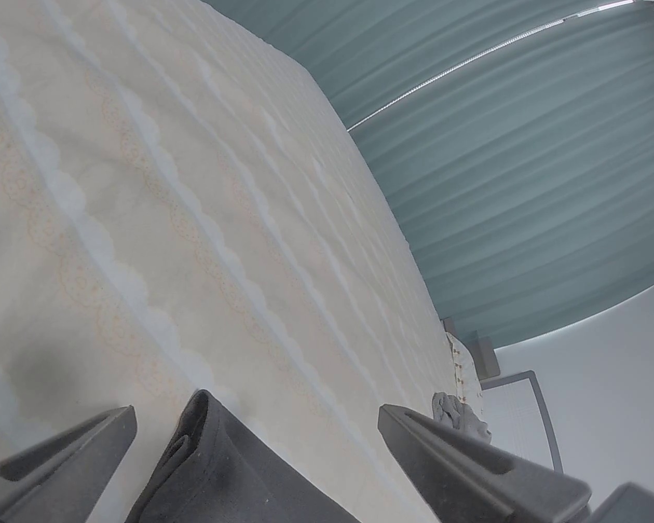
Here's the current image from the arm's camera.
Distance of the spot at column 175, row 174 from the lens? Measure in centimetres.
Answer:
16.5
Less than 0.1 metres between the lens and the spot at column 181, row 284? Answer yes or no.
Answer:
No.
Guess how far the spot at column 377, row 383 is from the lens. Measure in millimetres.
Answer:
344
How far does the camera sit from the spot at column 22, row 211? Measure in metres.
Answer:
0.069
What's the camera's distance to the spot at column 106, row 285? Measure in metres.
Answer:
0.097
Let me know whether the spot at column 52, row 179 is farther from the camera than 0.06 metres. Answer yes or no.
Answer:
Yes.
